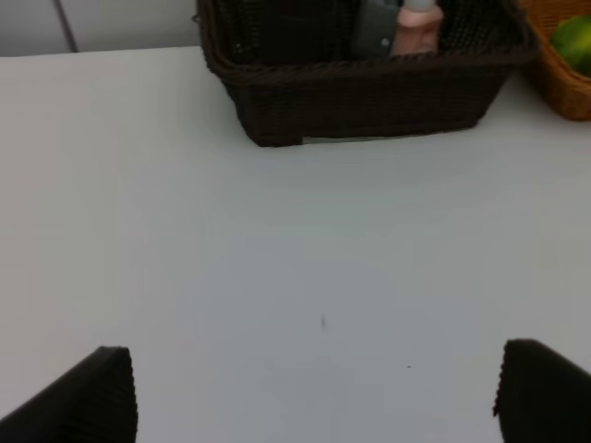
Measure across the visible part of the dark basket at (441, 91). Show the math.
Physical size ≈ 25.6 cm
Opposite edges: (213, 72), (511, 72)
Apparent size = 511 - 213 = 298 px
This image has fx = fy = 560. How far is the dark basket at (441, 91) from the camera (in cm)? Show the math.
Depth = focal length * physical size / apparent size = 560 * 25.6 / 298 = 48.1 cm
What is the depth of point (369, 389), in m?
0.382
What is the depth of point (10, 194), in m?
0.489
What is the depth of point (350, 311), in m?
0.422
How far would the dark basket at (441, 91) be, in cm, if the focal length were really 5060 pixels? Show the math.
Depth = focal length * physical size / apparent size = 5060 * 25.6 / 298 = 434.7 cm
